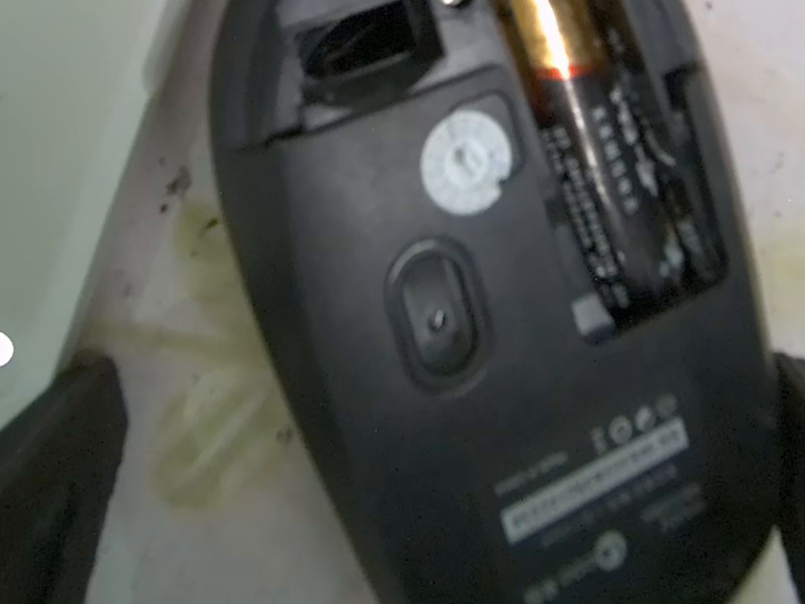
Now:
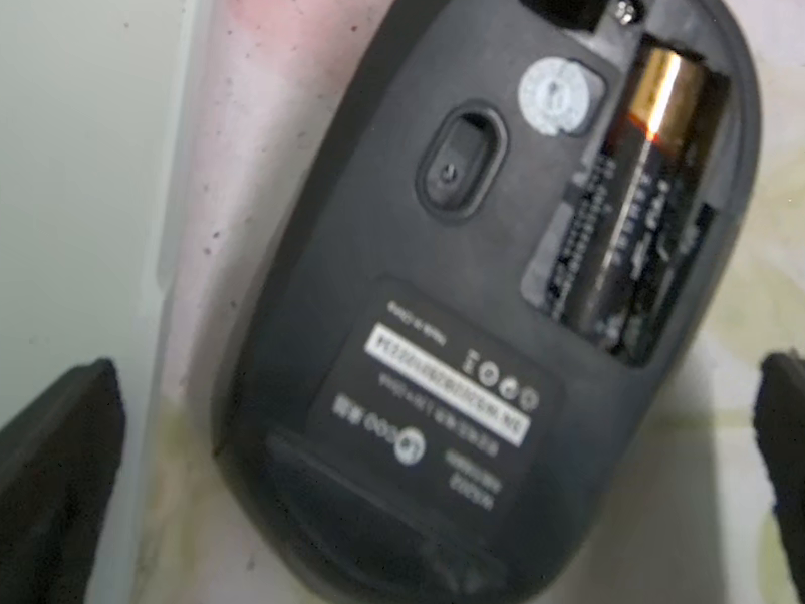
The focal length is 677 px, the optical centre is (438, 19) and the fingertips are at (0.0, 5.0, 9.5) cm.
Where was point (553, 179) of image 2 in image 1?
[529, 223]
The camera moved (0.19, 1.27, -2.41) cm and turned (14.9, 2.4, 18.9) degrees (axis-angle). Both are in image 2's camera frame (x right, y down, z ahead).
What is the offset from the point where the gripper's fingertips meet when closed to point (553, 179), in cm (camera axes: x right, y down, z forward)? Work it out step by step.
Same point in image 1: (529, 223)
Lens distortion: small
Without the rotation = (529, 223) rotated by (-14.9, -2.4, -18.9) degrees = (608, 388)
Disparity in y = 388 - 179 = 209 px
Pixels from centre = 388 - 19 = 369 px
Depth = (focal length * move down - pixels from centre * move ahead) / disparity = (677 * 1.27 - 369 * (-2.41)) / 209 = (859.79 - (-889.29)) / 209 = 1749.08 / 209 = 8.4 cm
Right of the camera = (x - centre x) * depth / focal length = (553 - 438) * 8.4 / 677 = 1.4 cm
Down from the camera = (y - centre y) * depth / focal length = (179 - 19) * 8.4 / 677 = 2.0 cm
Offset = (right, down, depth) - fingertips = (1.4, 2.0, 8.4) - (0.0, 5.0, 9.5) = (1.4, -3.0, -1.1) cm
Between the fingers? no
